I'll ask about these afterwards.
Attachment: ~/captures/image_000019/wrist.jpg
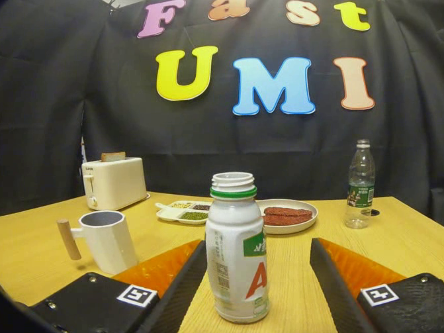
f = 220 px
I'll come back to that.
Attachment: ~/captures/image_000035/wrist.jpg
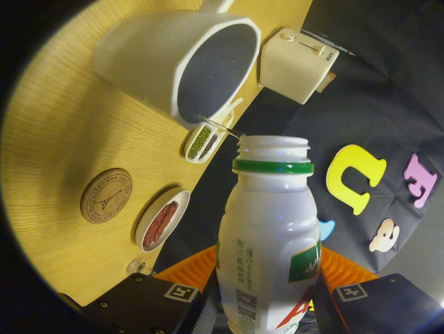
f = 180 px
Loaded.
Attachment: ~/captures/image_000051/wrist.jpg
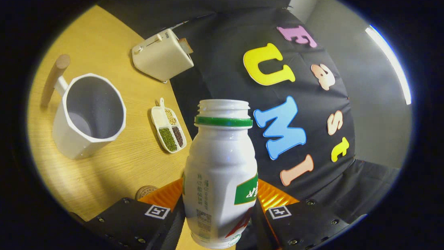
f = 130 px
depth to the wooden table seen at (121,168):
16.3 cm
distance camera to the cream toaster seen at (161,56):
34.7 cm
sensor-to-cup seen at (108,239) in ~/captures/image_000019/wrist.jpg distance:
26.5 cm
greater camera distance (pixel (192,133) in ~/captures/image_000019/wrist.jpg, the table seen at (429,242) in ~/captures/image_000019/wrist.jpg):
pixel (192,133) in ~/captures/image_000019/wrist.jpg
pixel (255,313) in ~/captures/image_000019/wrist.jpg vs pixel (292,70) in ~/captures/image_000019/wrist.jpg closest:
pixel (255,313) in ~/captures/image_000019/wrist.jpg
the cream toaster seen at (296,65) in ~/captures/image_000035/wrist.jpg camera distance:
33.8 cm
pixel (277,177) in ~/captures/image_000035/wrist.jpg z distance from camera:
7.7 cm
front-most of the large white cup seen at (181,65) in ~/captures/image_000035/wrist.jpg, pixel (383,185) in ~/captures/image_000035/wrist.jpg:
the large white cup seen at (181,65) in ~/captures/image_000035/wrist.jpg
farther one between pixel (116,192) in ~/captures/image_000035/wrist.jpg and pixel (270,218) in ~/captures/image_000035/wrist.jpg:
pixel (116,192) in ~/captures/image_000035/wrist.jpg
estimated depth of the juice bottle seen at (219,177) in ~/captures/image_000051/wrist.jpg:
7.4 cm
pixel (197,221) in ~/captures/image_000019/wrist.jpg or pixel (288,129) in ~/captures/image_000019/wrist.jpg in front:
pixel (197,221) in ~/captures/image_000019/wrist.jpg
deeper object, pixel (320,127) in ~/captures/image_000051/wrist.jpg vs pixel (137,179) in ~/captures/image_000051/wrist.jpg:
pixel (320,127) in ~/captures/image_000051/wrist.jpg
